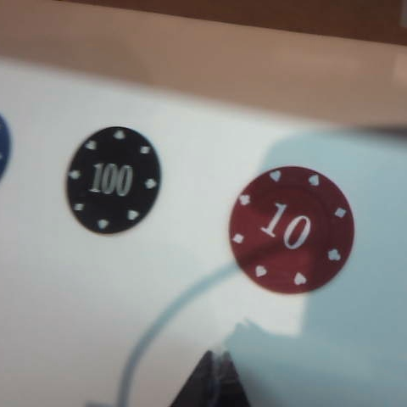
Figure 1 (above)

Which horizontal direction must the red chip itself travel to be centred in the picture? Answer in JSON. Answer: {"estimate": "left"}
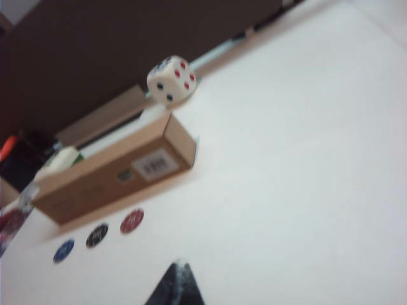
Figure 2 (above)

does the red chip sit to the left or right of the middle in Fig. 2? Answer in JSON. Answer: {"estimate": "left"}
